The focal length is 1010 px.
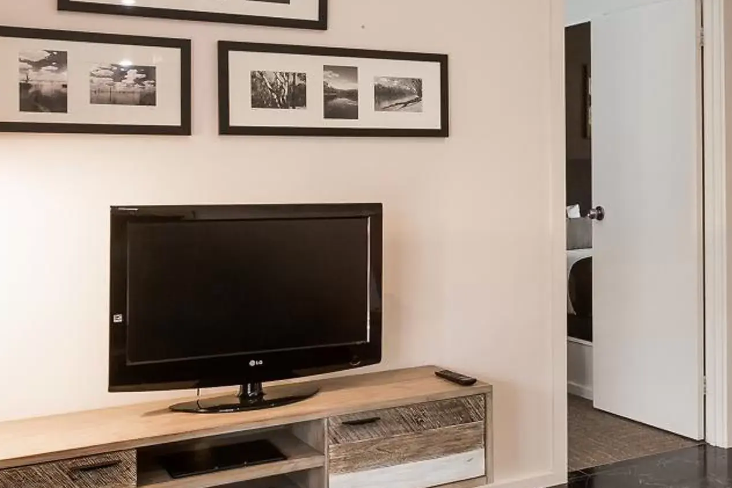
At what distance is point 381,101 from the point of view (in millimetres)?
3641

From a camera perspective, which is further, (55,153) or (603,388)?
(603,388)

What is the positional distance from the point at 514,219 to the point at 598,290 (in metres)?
1.43

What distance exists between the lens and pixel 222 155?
11.2 ft

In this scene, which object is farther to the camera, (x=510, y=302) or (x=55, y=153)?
(x=510, y=302)

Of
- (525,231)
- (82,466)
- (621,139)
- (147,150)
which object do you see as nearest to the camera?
(82,466)

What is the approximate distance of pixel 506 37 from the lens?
387 cm

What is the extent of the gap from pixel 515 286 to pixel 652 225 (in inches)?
45.5

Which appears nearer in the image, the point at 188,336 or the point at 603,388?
the point at 188,336

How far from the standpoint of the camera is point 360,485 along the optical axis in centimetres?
312

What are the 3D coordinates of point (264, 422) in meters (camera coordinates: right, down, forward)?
(-0.28, 0.52, 3.01)

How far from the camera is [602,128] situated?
199 inches

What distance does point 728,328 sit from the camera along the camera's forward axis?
433cm

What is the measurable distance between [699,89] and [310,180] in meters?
1.94

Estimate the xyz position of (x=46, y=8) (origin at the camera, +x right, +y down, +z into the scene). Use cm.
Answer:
(-93, -70, 321)

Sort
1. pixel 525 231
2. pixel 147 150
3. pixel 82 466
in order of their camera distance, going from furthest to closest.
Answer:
pixel 525 231 → pixel 147 150 → pixel 82 466

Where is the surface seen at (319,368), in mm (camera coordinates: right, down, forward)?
(-138, 397, 3273)

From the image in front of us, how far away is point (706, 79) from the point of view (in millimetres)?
4377

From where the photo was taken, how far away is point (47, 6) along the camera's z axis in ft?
10.5

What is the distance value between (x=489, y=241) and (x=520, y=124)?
1.57 ft

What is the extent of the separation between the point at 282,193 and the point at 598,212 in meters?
2.16

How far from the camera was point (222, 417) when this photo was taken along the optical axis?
297 centimetres

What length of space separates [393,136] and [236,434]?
1.17 m
